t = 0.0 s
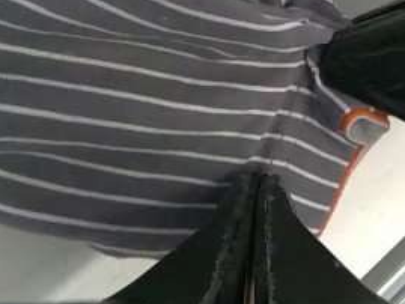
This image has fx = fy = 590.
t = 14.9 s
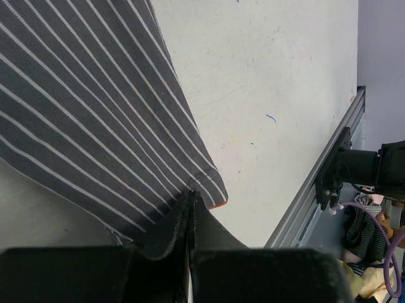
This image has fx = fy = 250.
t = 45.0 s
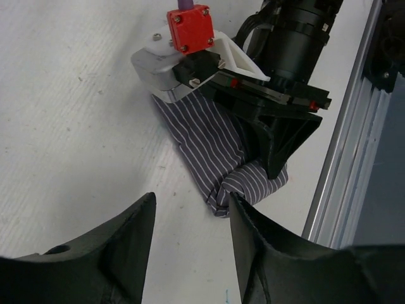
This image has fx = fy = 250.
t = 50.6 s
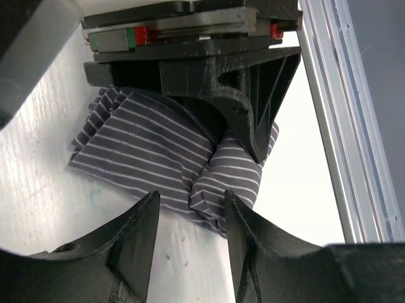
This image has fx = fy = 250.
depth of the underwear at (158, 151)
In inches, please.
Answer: 6.7 in.
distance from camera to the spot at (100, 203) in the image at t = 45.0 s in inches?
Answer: 8.4 in.
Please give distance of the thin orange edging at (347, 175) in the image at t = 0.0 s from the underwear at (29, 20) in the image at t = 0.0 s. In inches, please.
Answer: 3.9 in.
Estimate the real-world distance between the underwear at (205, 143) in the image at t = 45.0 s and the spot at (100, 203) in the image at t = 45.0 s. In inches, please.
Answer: 4.4 in.
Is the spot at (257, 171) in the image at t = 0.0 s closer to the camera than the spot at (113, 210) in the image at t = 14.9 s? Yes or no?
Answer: No.
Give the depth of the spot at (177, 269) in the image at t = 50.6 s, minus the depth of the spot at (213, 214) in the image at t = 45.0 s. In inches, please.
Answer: -3.0 in.
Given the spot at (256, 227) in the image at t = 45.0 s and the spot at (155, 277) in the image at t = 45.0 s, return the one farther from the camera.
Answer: The spot at (155, 277) in the image at t = 45.0 s.
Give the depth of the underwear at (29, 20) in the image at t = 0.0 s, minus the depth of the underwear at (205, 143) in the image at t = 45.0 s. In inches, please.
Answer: -5.4 in.
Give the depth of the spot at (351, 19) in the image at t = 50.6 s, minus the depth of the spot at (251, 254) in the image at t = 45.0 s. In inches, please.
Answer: 9.0 in.
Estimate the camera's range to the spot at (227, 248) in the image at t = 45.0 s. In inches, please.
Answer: 10.6 in.
